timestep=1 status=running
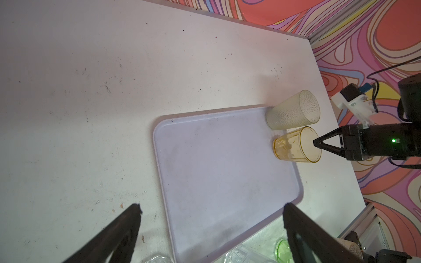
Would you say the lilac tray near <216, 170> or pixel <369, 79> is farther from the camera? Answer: Pixel <369, 79> lies farther out.
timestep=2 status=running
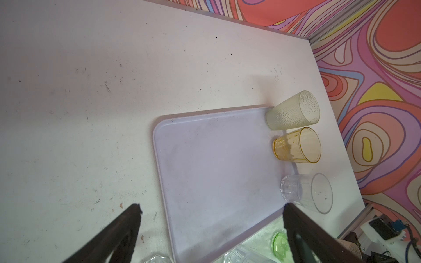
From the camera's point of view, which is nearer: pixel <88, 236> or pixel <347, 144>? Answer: Pixel <88, 236> is in front.
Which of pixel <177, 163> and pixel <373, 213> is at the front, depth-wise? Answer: Pixel <177, 163> sits closer.
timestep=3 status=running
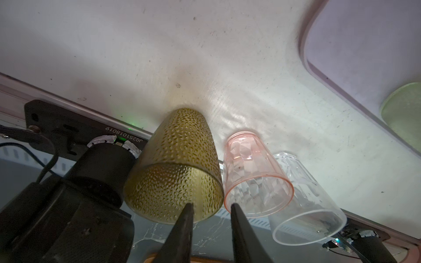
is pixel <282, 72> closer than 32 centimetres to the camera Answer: yes
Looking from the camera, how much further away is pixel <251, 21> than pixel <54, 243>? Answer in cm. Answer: The gap is 4.6 centimetres.
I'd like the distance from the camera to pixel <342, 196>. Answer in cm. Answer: The camera is 30.3 centimetres from pixel <342, 196>.
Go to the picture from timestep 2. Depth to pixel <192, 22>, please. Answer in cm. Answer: Its depth is about 39.5 centimetres.
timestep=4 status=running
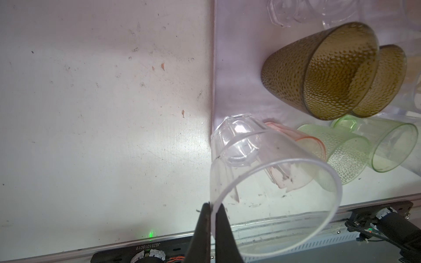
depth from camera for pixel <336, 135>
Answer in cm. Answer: The depth is 19.5 centimetres.
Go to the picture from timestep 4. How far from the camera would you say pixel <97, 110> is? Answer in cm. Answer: That's 19.4 centimetres.
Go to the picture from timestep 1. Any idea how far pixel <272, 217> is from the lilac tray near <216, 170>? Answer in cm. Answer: Straight line: 18.8 centimetres.
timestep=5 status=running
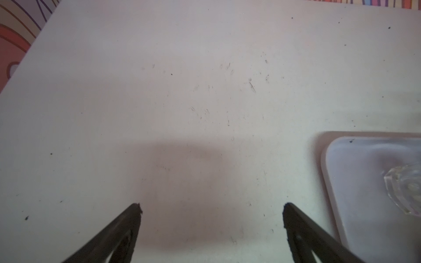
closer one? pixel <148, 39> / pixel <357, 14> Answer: Pixel <148, 39> is nearer the lens.
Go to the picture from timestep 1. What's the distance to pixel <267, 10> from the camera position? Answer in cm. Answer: Roughly 51.0 centimetres.
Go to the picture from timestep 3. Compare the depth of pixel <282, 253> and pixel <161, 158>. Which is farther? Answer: That's pixel <282, 253>.
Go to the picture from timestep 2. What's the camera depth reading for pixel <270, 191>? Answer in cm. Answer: Somewhere near 38.8 centimetres.
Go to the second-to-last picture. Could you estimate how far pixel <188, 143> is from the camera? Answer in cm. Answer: 23.4 centimetres or so.
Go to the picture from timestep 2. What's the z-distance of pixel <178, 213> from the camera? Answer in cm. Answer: Somewhere near 27.8 centimetres.
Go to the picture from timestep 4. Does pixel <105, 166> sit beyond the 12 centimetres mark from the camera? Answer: yes
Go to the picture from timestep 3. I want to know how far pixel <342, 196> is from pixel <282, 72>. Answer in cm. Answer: Just about 30.3 centimetres.
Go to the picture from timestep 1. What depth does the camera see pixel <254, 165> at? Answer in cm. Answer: Somewhere near 38.1 centimetres.
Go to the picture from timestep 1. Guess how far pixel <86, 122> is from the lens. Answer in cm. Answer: It's about 24.9 centimetres away.
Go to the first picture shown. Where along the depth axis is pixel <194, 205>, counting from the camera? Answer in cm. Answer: 29.3 centimetres or so.
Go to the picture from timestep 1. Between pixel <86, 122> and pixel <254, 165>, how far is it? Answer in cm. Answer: roughly 36.2 centimetres
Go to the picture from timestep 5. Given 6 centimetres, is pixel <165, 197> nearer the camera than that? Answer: no
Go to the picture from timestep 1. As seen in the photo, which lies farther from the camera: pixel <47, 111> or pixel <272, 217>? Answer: My answer is pixel <272, 217>.
